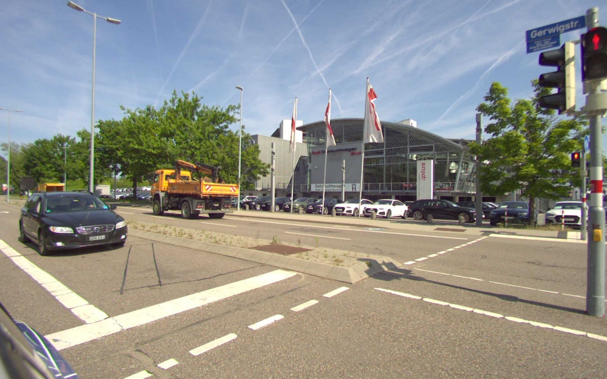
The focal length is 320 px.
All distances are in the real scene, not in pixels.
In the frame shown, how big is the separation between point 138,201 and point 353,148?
30596mm

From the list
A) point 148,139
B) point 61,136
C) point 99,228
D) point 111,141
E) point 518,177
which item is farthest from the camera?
point 61,136

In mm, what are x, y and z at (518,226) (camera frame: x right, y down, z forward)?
(10194, 1681, 15388)

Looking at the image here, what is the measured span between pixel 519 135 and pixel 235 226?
13.1 metres

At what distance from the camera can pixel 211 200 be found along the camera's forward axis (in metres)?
18.4

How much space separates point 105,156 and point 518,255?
4377 centimetres

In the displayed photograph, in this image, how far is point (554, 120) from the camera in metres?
14.5

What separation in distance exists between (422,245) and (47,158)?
81.0 m

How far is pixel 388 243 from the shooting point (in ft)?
32.5

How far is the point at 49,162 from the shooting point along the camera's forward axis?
67157 mm

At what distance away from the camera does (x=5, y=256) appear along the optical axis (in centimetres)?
754

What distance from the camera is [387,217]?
2213 cm

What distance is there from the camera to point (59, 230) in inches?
303

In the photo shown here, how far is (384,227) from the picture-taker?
15.8 m

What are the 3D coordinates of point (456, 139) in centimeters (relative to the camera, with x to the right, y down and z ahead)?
(1629, -516, 3443)

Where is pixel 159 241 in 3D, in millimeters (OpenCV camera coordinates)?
(-4196, 1475, 9306)

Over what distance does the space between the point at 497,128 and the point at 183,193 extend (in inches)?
654

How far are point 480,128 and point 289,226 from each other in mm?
11565

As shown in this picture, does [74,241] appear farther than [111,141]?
No

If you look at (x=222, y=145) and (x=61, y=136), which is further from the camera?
(x=61, y=136)

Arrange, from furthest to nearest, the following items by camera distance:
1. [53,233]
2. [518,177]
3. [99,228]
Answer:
[518,177] → [99,228] → [53,233]

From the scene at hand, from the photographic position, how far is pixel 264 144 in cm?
5688

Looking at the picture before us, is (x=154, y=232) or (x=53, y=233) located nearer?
(x=53, y=233)
